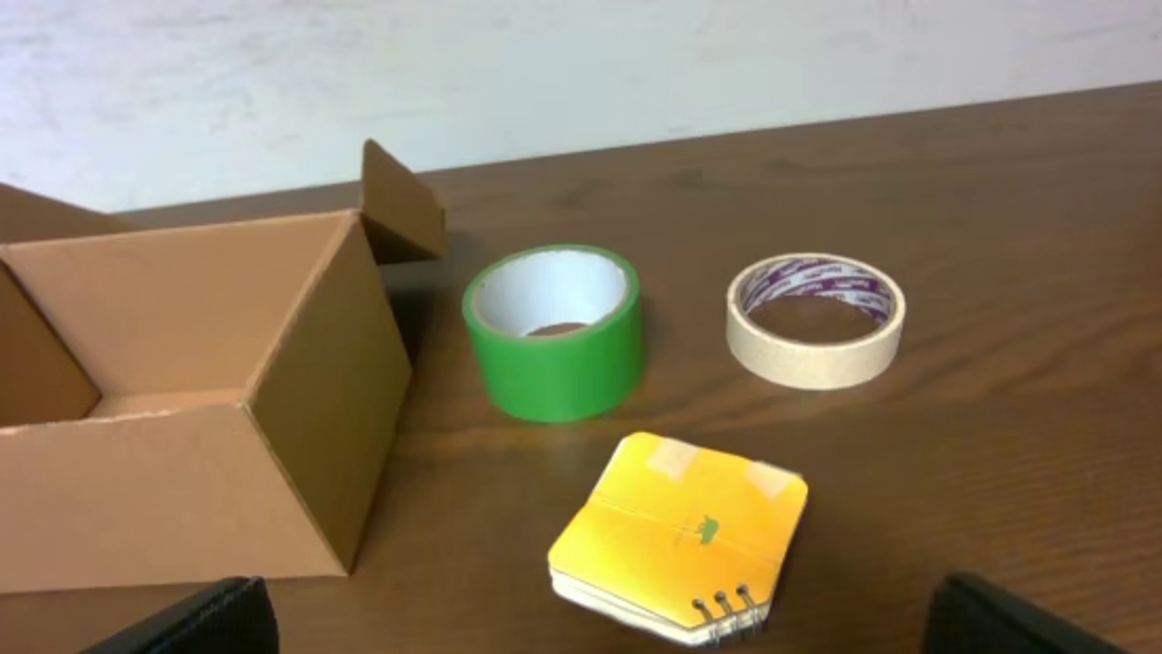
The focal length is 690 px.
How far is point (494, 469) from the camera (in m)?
0.324
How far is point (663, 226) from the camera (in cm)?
48.4
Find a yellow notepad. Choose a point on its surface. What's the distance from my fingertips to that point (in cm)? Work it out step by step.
Where the fingertips would meet: pixel (593, 628), depth ≈ 9.5 cm
Yellow notepad: pixel (669, 551), depth ≈ 26.0 cm
Ahead = object depth - fingertip depth = 26.0 - 9.5 = 16.5 cm
Right of the fingertips ≈ 2.9 cm
Down from the fingertips ≈ 3.1 cm
Straight-line distance = √(ahead² + right² + down²) = √(16.5² + 2.9² + 3.1²) = 17.0 cm
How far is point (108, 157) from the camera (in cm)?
58.2
